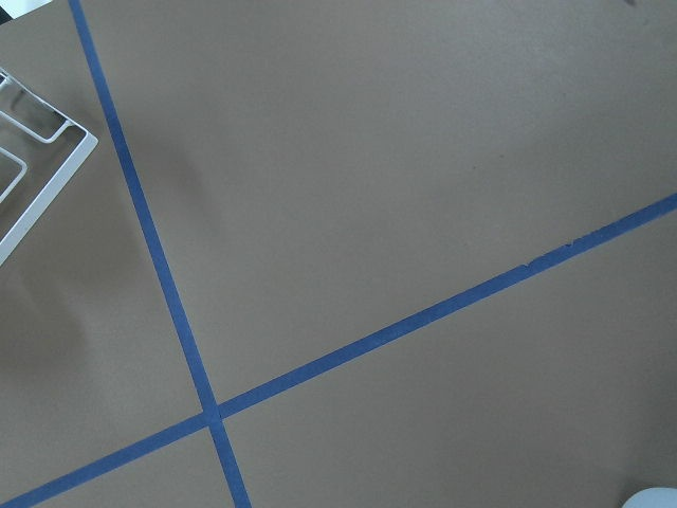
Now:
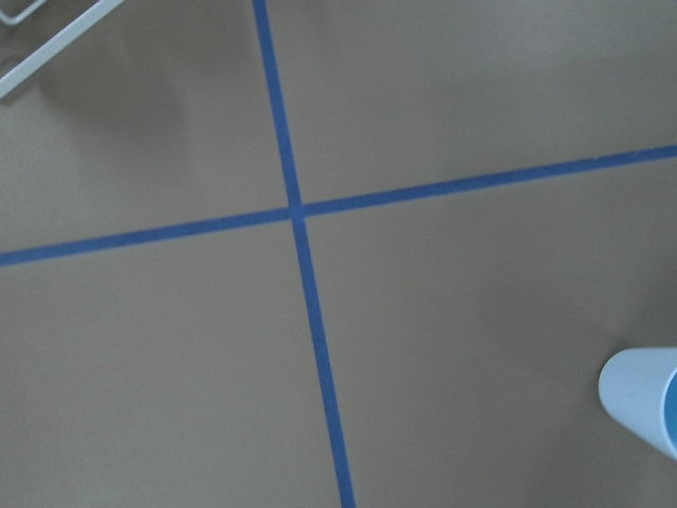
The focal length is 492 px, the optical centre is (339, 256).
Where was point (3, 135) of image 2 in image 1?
out of view
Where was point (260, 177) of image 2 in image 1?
[169, 387]
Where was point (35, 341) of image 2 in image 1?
out of view
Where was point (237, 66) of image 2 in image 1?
[128, 279]
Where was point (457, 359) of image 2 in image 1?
out of view
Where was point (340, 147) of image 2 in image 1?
[243, 333]
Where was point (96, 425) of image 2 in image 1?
out of view
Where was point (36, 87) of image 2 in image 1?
out of view
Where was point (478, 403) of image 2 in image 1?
out of view
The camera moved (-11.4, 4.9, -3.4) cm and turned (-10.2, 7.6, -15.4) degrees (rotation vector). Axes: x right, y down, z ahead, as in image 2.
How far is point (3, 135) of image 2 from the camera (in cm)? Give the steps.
In image 1: out of view, so can't triangulate
Estimated depth: about 35.1 cm
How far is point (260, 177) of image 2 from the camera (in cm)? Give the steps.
In image 1: (169, 387)
Lens distortion: small
With the camera's turn undone = (169, 387) rotated by (10.2, -7.6, 15.4) degrees = (79, 242)
Disparity in x = 79 - 260 = -181 px
Pixels from centre = 79 - 339 = -260 px
Depth = (focal length * move right - pixels from centre * move ahead) / disparity = (492 * (-11.4) - (-260) * (-3.4)) / (-181) = (-5608.8 - 884) / (-181) = -6492.8 / (-181) = 35.9 cm
